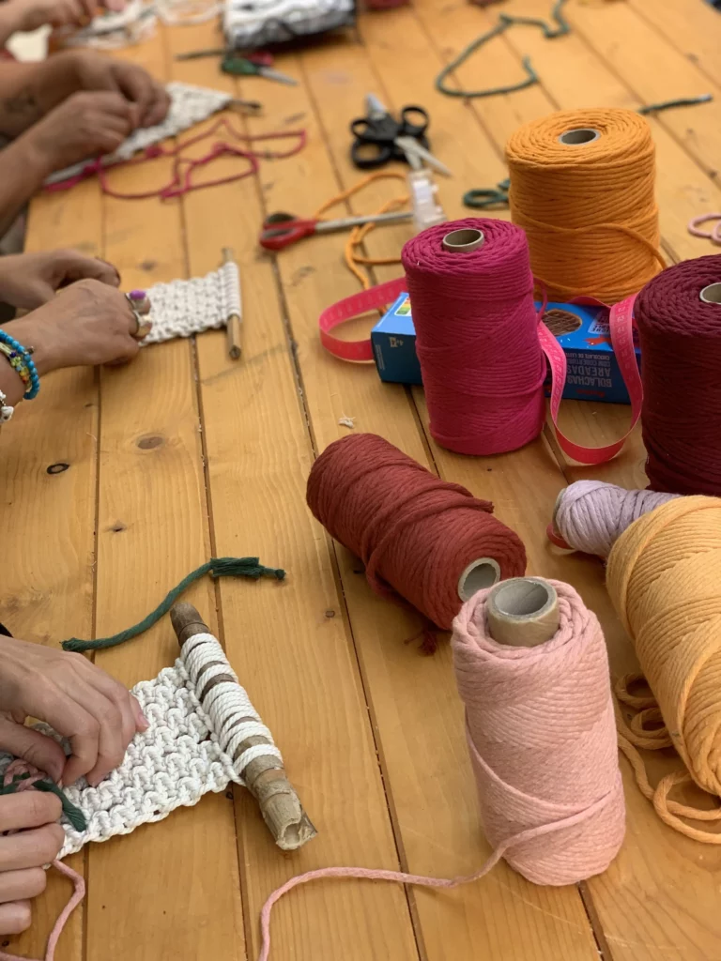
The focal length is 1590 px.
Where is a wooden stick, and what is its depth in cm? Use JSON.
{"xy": [261, 767], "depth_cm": 103.0}
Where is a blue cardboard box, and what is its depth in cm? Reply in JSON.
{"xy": [560, 321], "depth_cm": 131.8}
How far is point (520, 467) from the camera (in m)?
1.254
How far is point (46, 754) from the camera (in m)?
1.047
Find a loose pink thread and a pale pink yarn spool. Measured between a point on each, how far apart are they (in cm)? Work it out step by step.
Loose pink thread: at (190, 163), depth ≈ 181.7 cm
Pale pink yarn spool: at (543, 742), depth ≈ 92.6 cm
Offset across the image ≈ 59.5 cm
Depth offset = 181.7 - 92.6 = 89.1 cm
Straight-line distance = √(offset across the image² + depth offset²) = √(59.5² + 89.1²) = 107.1 cm
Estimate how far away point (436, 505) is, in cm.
109.4
